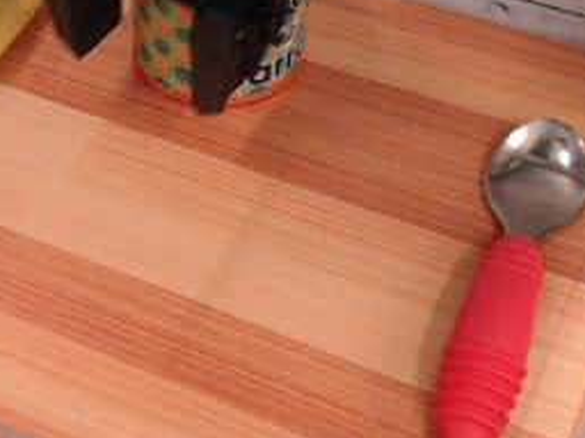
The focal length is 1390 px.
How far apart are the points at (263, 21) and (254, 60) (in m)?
0.040
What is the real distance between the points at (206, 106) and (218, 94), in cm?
1.0
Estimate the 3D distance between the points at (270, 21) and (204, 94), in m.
0.042
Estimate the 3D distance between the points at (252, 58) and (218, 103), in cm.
2.2
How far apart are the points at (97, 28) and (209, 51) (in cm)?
6.5
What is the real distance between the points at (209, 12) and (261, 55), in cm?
4.0
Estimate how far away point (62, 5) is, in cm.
46.1
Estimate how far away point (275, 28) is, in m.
0.417
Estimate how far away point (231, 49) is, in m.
0.421
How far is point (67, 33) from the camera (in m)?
0.473
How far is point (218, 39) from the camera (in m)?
0.422
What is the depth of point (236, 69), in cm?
43.0
